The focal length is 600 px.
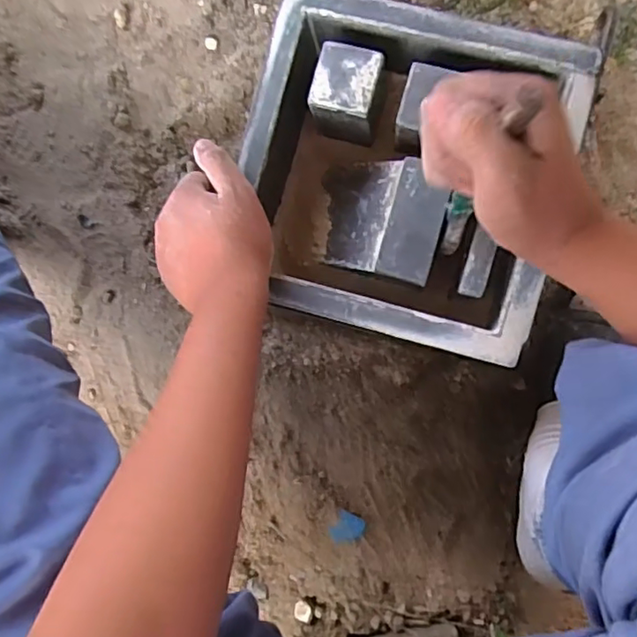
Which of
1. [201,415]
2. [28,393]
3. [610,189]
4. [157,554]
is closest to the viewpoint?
[157,554]

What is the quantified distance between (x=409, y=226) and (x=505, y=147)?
152 mm

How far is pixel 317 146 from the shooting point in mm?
543

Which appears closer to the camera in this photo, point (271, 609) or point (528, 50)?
point (528, 50)

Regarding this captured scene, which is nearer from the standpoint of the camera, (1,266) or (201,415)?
(201,415)

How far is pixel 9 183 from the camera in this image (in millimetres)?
623

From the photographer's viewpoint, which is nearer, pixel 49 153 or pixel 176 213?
pixel 176 213

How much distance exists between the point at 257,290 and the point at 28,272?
1.103 feet

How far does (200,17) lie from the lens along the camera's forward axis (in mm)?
591

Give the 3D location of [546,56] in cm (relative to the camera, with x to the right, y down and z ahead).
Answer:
(16.7, -19.1, 43.8)

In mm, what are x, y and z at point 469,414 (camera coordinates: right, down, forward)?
(138, 87, 542)

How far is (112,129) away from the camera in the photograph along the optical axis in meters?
0.60

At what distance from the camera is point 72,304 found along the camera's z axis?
62.3 centimetres

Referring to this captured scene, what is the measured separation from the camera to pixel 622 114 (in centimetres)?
54.5

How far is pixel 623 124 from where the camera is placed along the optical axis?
546mm

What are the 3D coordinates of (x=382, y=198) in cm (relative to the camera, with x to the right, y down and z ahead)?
(5.1, -9.4, 47.4)

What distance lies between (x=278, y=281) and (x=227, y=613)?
23.2cm

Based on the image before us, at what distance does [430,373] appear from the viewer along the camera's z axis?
1.812ft

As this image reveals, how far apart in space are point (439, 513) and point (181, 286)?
0.31 metres

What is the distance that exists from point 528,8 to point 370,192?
24.3cm

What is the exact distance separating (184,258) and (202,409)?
0.15m

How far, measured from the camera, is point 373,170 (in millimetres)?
487

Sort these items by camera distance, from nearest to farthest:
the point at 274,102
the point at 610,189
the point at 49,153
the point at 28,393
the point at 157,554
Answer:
the point at 157,554
the point at 28,393
the point at 274,102
the point at 610,189
the point at 49,153
